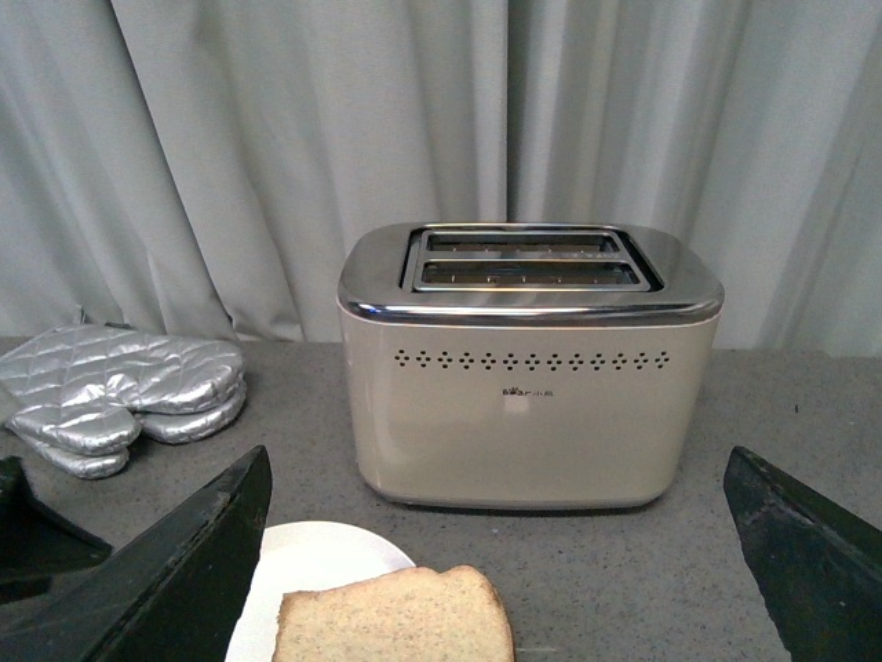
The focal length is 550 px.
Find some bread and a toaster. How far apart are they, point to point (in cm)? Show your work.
Bread: pixel (415, 614), depth: about 31.3 cm
Toaster: pixel (528, 357), depth: about 32.8 cm
Difference in the image plane: about 16.1 cm
Depth difference = 32.8 - 31.3 = 1.5 cm
Distance = sqrt(difference in the image plane^2 + depth difference^2) = sqrt(16.1^2 + 1.5^2) = 16.2 cm
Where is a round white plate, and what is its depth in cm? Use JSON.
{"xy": [305, 555], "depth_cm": 37.7}
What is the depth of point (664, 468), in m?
0.386
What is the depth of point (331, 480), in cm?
44.7
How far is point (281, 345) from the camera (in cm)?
62.2
